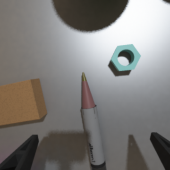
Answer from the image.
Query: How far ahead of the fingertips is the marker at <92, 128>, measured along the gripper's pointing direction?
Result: Approximately 3.1 centimetres.
